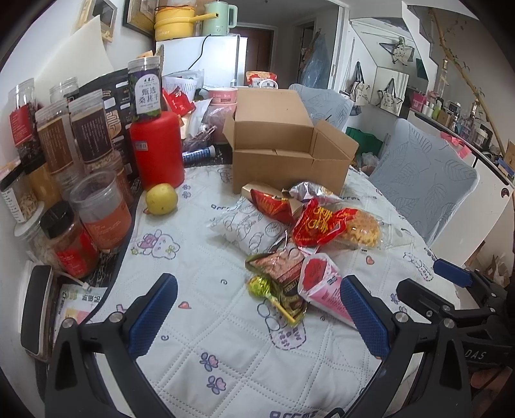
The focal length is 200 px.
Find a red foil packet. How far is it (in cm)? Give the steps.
Location: (276, 208)
Endpoints: (252, 198), (291, 213)
Apparent size = sqrt((291 - 252)^2 + (213 - 198)^2) = 42 px
Real size ≈ 6.1 cm
Depth = focal length * real size / apparent size = 200 * 6.1 / 42 = 29.0 cm
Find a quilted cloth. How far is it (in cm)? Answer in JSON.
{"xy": [224, 354], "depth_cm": 15.7}
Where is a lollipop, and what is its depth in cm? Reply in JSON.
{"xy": [258, 285], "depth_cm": 22.1}
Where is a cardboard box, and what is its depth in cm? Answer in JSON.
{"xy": [272, 137], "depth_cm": 53.5}
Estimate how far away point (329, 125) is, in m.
0.449
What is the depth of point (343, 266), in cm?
26.7
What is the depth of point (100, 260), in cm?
23.6
